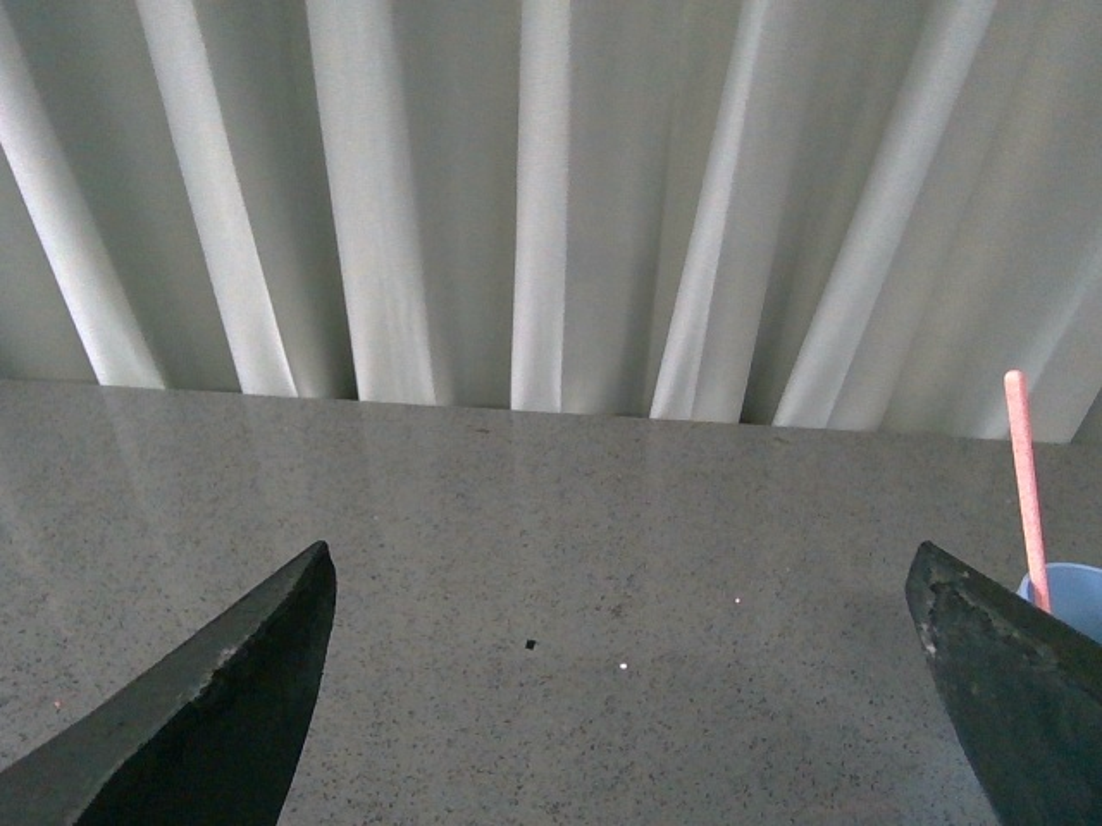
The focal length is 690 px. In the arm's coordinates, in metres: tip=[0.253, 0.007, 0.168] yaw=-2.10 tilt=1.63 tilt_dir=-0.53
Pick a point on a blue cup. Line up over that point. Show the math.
Blue cup: at (1073, 584)
Where the gripper would land: below the picture
Gap right in the picture ≈ 0.273 m
Gap up in the picture ≈ 0.199 m
Picture right, in the arm's axes = (cos(yaw), sin(yaw)) = (cos(-2.10), sin(-2.10)) = (-0.505, -0.863)
Picture up, in the arm's axes = (-sin(yaw), cos(yaw)) = (0.863, -0.505)
Move = gap right × picture right + gap up × picture up = 0.273 × (-0.505, -0.863) + 0.199 × (0.863, -0.505) = (0.034, -0.336) m
Goal = tip + move = (0.253, 0.007) + (0.034, -0.336) = (0.287, -0.329) m
Length of the move = √(0.034² + (-0.336)²) = 0.338 m
Lined up before the move (within 0.02 m)? 0.338 ≥ 0.02, so no
